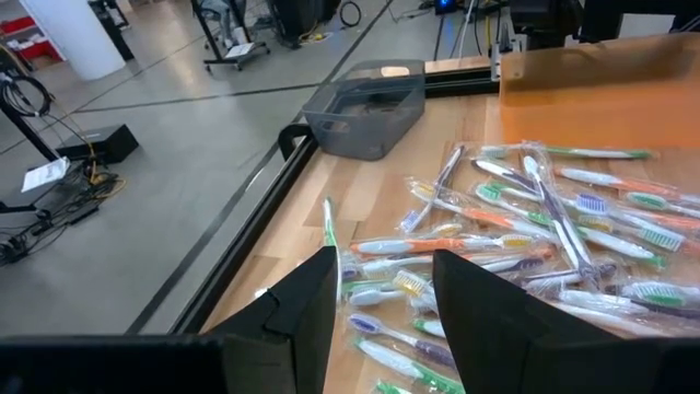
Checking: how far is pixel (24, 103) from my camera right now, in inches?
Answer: ~120.5 in
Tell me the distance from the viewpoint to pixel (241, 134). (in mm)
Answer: ~2808 mm
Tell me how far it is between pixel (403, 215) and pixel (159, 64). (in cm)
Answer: ~572.7 cm
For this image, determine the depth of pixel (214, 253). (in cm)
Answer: ~180.0 cm
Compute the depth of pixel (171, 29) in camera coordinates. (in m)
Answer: ~5.606 m
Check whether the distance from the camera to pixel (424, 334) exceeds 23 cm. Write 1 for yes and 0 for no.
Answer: 1
